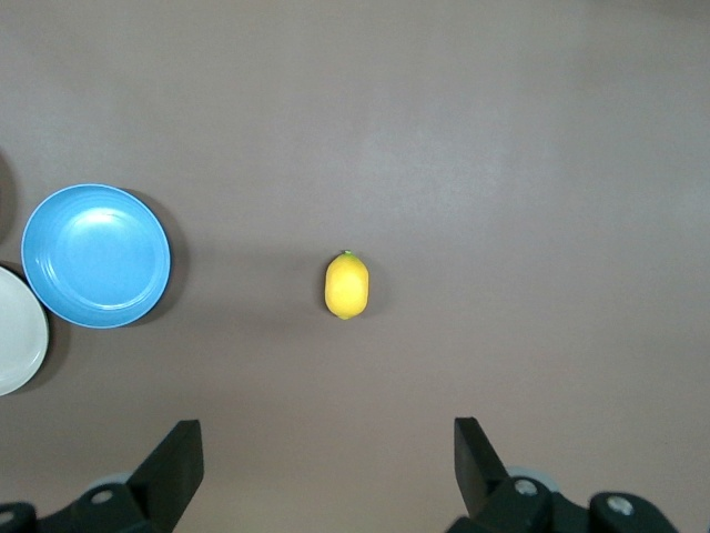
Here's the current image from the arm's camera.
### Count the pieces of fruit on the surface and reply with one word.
One

### What is the depth value of the lemon at [347, 285]?
0.562 metres, roughly.

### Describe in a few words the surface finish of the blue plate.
Smooth and glossy

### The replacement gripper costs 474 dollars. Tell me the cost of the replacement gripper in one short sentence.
The replacement gripper costs 474 dollars.

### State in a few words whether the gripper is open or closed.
It is open

### How far away does the spot at [555, 299] sit from the point where this was shot?
0.632 metres from the camera.

### In this picture, how far from the camera is the spot at [314, 177]?
Approximately 0.602 metres.

